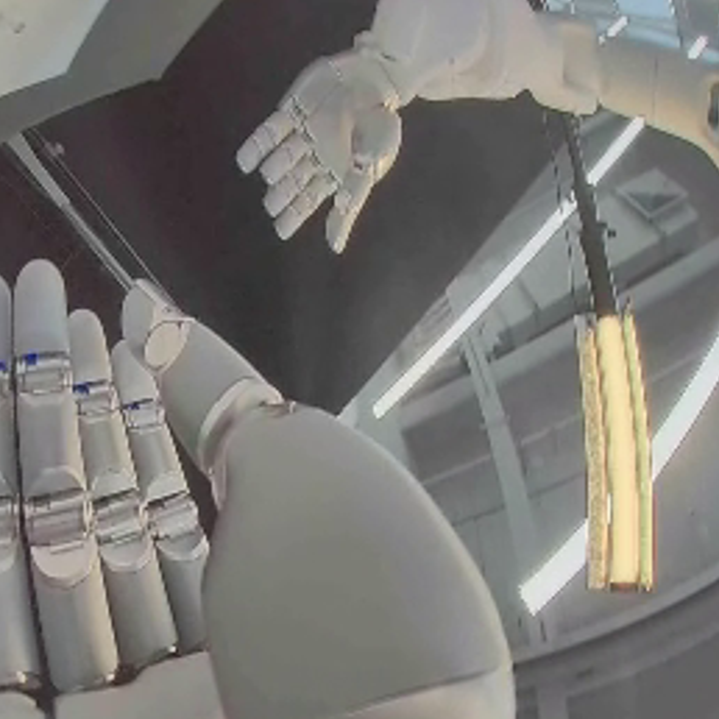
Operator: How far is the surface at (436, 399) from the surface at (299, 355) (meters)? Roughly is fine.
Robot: 2.34
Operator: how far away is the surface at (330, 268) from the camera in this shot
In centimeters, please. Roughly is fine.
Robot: 131
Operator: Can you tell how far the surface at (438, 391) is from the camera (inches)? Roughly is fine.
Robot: 139
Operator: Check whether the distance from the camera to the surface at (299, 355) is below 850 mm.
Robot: No
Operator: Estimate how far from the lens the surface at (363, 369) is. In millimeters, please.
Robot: 1487
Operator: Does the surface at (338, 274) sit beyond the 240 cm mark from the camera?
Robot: No
